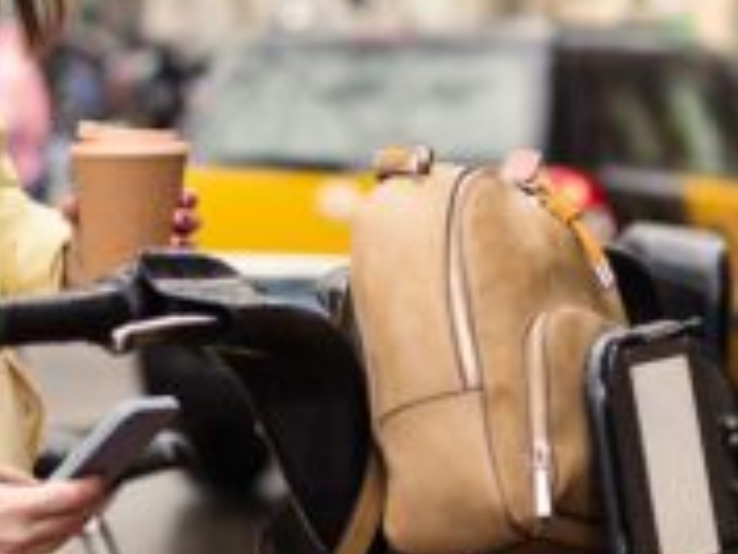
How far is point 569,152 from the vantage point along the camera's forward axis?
28.3 ft

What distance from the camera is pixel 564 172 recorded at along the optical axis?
8.55 metres

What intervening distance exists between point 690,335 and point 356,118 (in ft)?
19.1

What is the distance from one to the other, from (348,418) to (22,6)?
1.59 ft

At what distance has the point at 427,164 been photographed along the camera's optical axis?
257 centimetres

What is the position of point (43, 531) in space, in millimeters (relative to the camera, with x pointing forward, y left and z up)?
(1959, 237, -186)

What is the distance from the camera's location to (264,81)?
8.71 meters

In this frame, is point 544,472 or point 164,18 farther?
point 164,18

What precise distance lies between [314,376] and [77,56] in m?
18.0

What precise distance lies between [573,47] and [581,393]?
6.45 m

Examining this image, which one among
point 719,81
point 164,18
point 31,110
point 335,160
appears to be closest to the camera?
point 335,160

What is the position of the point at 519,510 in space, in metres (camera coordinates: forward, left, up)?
(2.45, -0.13, -0.21)

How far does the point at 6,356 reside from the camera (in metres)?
2.29

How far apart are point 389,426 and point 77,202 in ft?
1.33

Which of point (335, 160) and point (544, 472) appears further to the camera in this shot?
point (335, 160)

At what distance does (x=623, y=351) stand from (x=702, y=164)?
23.1 ft

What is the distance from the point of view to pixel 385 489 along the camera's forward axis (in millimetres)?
2465

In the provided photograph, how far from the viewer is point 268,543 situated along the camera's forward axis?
2606mm

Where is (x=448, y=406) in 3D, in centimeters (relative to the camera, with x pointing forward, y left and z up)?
(244, -7, -12)

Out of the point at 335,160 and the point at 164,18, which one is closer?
the point at 335,160

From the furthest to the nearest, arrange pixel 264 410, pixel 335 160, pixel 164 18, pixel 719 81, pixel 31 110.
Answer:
pixel 164 18, pixel 31 110, pixel 719 81, pixel 335 160, pixel 264 410

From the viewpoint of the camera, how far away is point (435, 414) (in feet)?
8.02

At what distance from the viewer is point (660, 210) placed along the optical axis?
29.2 ft
